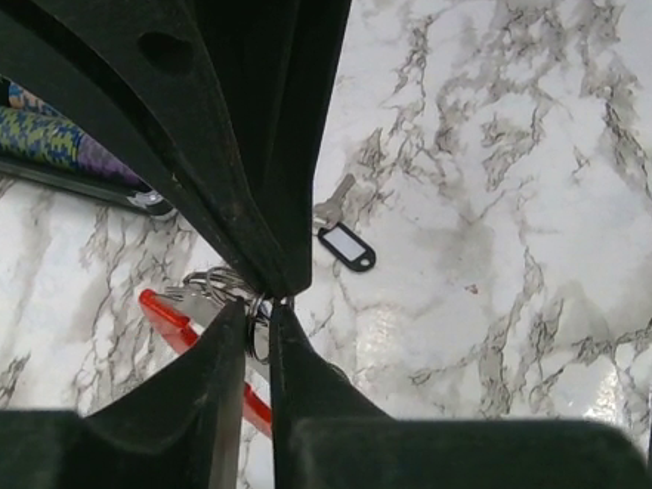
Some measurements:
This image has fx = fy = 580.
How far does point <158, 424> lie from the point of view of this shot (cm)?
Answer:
Its depth is about 7.4 cm.
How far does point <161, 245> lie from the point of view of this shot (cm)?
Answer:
Its depth is about 42.0 cm.
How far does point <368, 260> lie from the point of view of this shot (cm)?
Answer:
Its depth is about 39.4 cm.
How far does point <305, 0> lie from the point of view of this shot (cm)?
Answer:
Its depth is about 13.2 cm.
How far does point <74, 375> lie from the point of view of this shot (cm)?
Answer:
Its depth is about 37.0 cm.
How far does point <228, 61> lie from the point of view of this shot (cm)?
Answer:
Its depth is about 11.3 cm.
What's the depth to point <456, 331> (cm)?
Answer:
Point <456, 331> sits about 36.2 cm away.
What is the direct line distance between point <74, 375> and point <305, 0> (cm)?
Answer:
32.1 cm or so.
